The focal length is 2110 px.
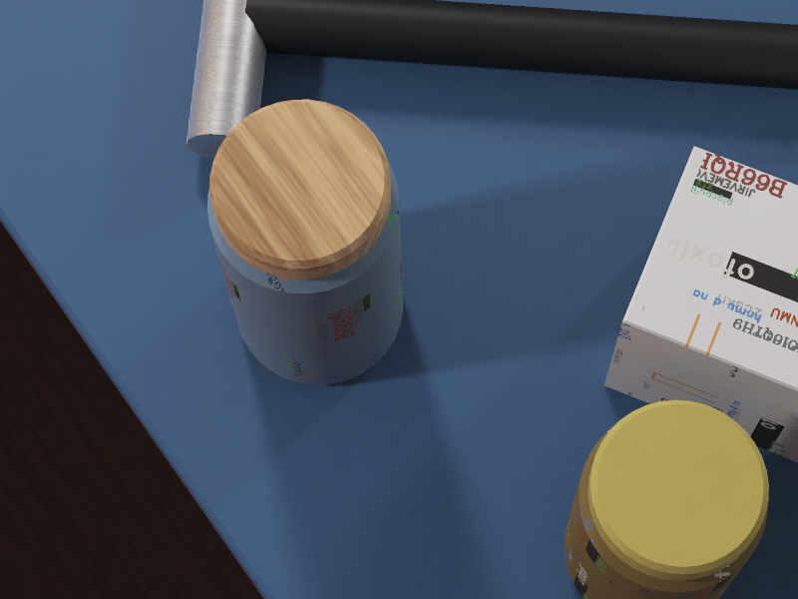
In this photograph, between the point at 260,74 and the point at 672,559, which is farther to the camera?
the point at 260,74

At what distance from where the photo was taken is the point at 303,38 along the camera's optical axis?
2.704 feet

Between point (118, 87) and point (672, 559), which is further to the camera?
point (118, 87)

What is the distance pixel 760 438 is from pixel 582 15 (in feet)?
0.58

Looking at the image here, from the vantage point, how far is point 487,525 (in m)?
0.78

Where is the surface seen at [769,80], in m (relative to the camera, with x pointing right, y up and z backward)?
(0.144, 0.085, -0.821)

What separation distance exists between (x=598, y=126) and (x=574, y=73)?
2.3cm

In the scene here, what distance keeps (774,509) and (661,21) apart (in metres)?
0.19

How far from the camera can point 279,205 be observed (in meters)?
0.68

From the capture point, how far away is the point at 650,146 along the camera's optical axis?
32.68 inches

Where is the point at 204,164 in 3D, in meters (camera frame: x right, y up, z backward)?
(-0.076, 0.053, -0.830)

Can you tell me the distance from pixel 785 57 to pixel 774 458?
0.508 ft

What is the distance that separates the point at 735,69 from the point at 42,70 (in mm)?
274

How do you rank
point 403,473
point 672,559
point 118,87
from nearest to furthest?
point 672,559 → point 403,473 → point 118,87

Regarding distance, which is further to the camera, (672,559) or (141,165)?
(141,165)

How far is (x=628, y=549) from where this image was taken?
0.67 m

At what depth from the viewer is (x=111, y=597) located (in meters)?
1.44

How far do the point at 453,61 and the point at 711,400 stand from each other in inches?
6.74

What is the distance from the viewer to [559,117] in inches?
32.85

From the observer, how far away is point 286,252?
67.5 cm

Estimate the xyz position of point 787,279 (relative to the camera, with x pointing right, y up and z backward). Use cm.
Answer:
(13.4, 0.7, -72.7)

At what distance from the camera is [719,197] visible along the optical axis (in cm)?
73.6

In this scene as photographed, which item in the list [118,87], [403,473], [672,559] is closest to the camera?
[672,559]
